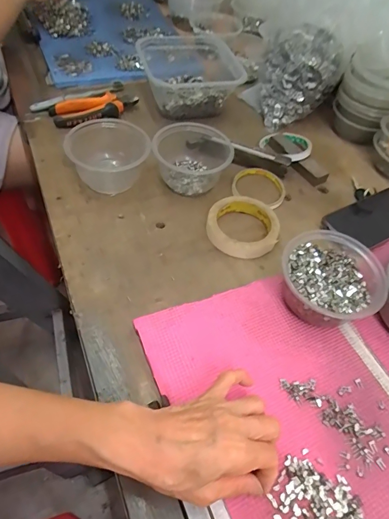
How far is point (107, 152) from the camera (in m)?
0.52
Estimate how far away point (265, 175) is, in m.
0.59
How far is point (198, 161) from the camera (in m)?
0.54
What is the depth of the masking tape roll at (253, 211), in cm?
52.1
